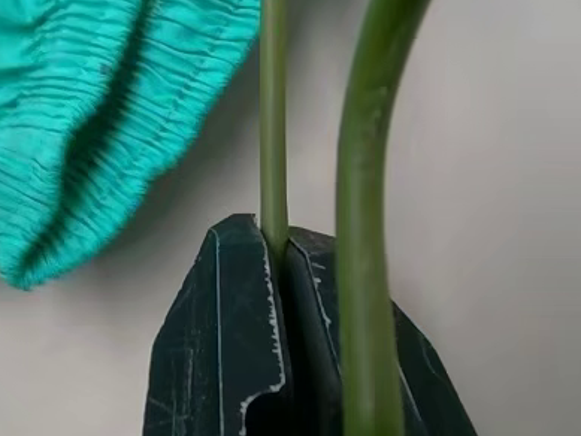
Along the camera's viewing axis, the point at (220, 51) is 11 centimeters out.
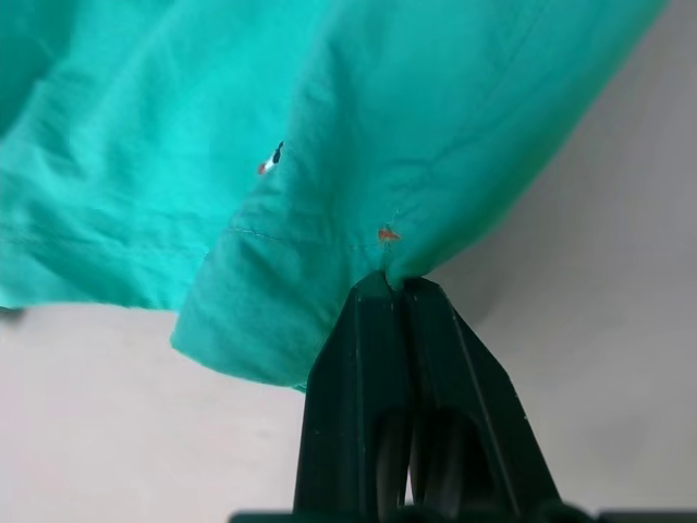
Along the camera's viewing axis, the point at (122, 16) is 13 centimeters out.
